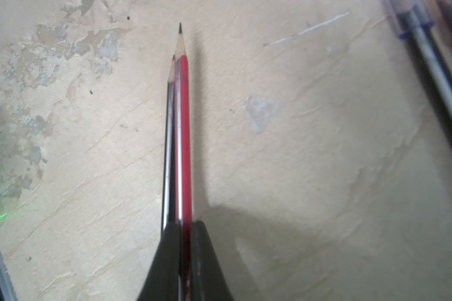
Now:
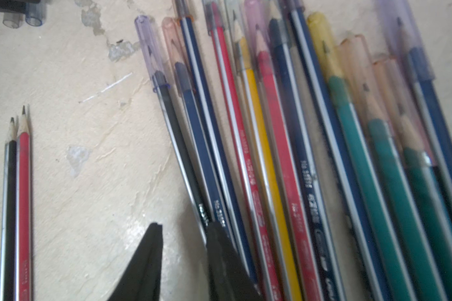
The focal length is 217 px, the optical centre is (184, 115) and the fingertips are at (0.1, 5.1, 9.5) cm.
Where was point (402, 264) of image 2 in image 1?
out of view
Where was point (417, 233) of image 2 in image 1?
out of view
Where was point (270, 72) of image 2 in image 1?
out of view
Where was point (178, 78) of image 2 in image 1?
out of view
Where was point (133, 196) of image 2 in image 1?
[353, 171]
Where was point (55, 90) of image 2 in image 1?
[229, 29]
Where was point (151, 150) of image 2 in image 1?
[385, 115]
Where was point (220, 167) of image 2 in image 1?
out of view
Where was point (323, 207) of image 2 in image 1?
out of view
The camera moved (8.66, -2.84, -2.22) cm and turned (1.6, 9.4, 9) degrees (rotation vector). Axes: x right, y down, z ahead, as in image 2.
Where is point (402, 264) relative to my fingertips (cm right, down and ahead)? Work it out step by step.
Same point in image 1: out of view, so can't triangulate
Depth by eye: about 8.6 cm
Right of the camera: about 8.6 cm
Down from the camera: about 5.5 cm
Offset = (right, down, depth) - fingertips = (8.6, 5.5, 8.6) - (0.1, 5.1, 9.5) = (8.5, 0.4, -0.9) cm
Would the fingertips close on that exact spot? no
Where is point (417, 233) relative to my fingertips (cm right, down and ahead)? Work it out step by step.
Same point in image 1: out of view, so can't triangulate
Depth by eye: about 8.6 cm
Right of the camera: about 9.3 cm
Down from the camera: about 4.4 cm
Offset = (right, down, depth) - fingertips = (9.3, 4.4, 8.6) - (0.1, 5.1, 9.5) = (9.2, -0.7, -0.9) cm
Would the fingertips close on that exact spot? no
